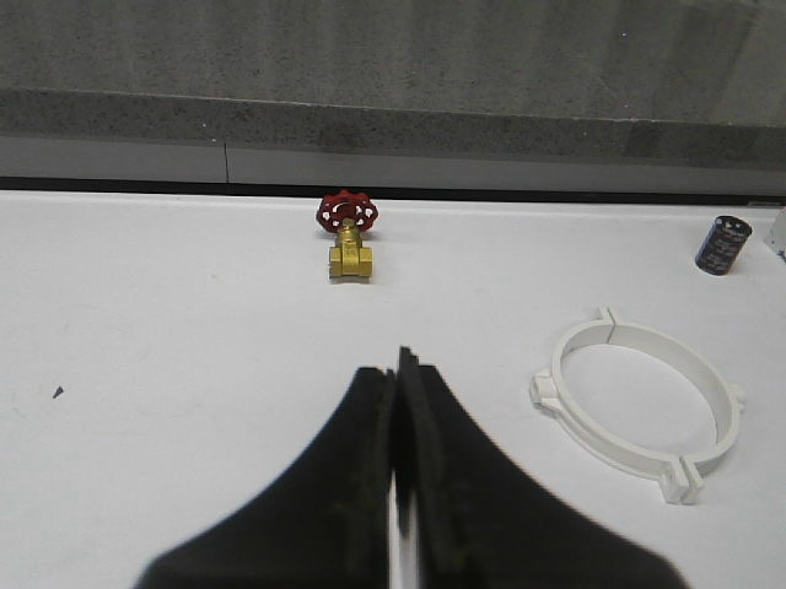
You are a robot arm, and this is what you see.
Need the small black cylinder's length. Answer in cm. Round it.

5 centimeters.

